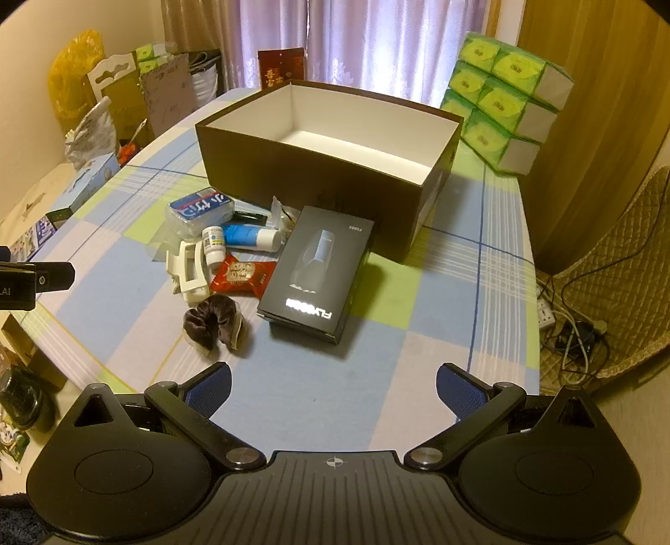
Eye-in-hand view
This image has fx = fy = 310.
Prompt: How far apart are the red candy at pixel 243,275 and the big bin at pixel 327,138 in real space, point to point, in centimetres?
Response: 38.0

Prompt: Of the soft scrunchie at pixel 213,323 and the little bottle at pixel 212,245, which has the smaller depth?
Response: soft scrunchie

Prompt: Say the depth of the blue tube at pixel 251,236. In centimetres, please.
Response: 37.1

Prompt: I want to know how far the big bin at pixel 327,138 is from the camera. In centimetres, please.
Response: 56.9

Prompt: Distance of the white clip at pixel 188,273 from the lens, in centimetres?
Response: 33.5

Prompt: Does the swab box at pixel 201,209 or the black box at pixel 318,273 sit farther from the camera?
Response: swab box

